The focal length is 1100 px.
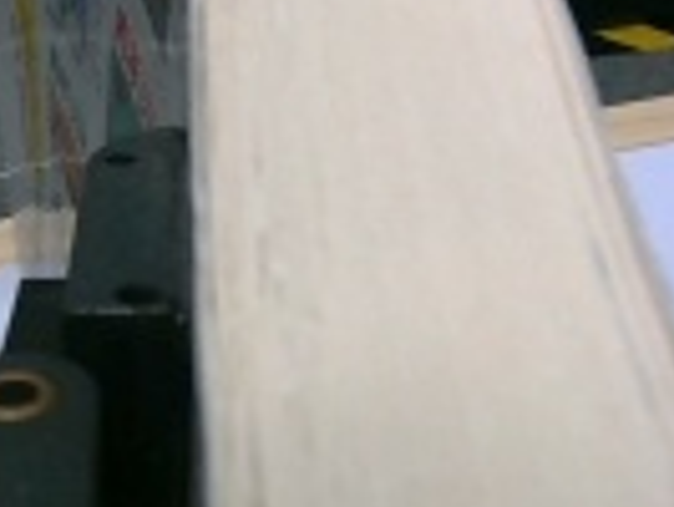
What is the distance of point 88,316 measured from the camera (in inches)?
3.32

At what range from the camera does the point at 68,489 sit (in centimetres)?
6.9

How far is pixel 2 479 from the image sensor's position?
69 millimetres

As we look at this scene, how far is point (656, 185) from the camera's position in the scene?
0.437 m

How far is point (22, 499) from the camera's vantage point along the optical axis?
68mm

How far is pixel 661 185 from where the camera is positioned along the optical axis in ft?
1.437
